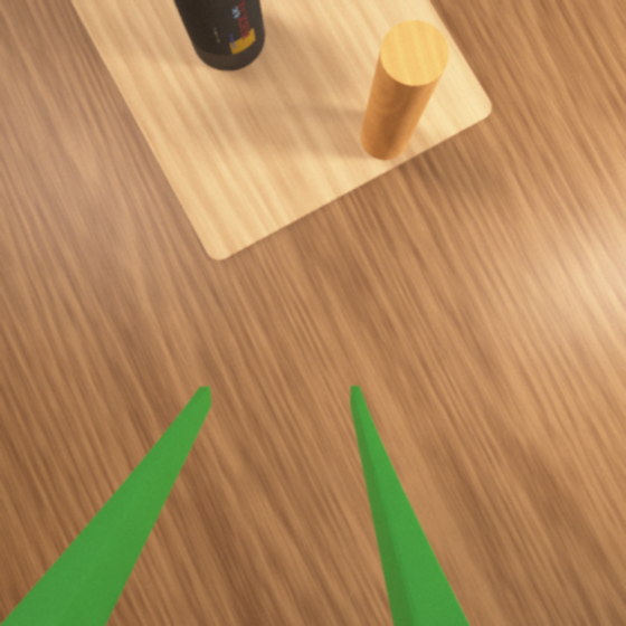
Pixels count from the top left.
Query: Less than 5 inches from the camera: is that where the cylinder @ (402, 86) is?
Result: no
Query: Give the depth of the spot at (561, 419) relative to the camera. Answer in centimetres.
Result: Depth: 24.7 centimetres.
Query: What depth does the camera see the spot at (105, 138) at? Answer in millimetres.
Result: The camera is 260 millimetres from the spot at (105, 138).
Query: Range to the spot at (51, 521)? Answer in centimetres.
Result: 24.4 centimetres.
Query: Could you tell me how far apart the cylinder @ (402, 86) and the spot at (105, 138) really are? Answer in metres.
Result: It's about 0.218 metres.
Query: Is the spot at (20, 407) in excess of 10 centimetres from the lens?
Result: yes
